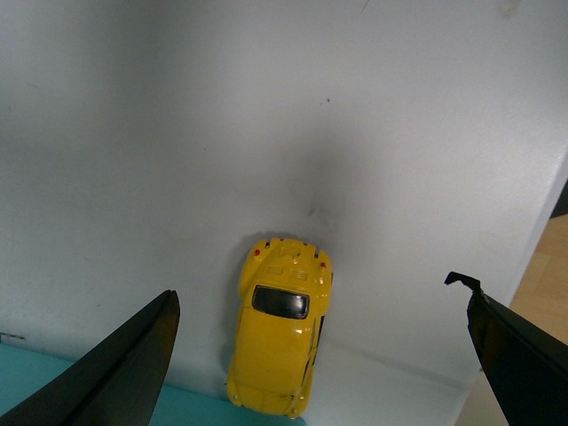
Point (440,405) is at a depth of twenty centimetres.
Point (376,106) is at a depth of sixteen centimetres.
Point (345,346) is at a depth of twenty centimetres.
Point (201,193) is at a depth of nineteen centimetres.
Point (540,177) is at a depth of sixteen centimetres.
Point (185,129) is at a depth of eighteen centimetres.
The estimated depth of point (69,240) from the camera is twenty-one centimetres.
